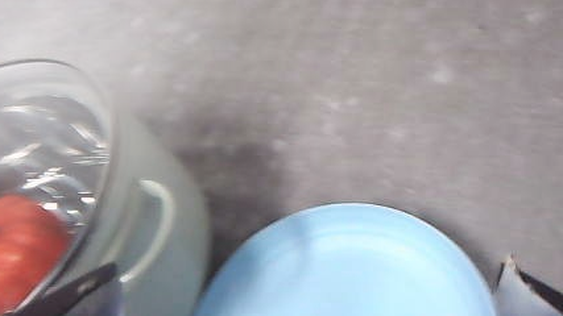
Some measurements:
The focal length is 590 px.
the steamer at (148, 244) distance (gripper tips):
232 millimetres
